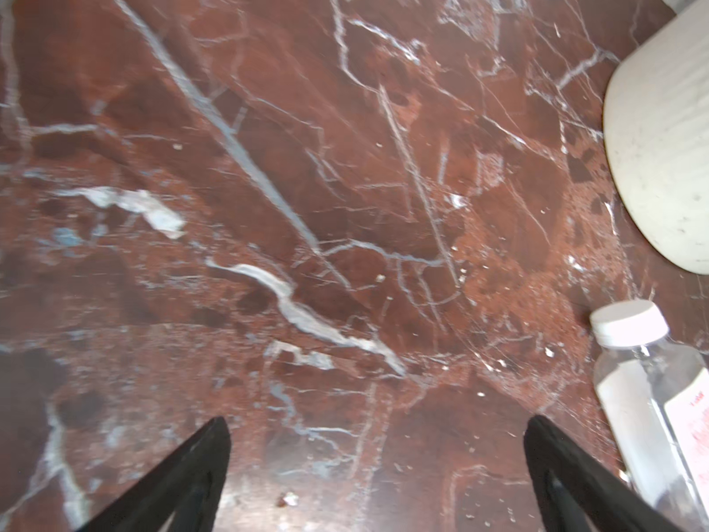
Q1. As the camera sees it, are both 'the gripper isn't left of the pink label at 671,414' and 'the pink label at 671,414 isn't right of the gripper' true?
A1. no

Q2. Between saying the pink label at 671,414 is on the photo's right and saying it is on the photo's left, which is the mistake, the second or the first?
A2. the second

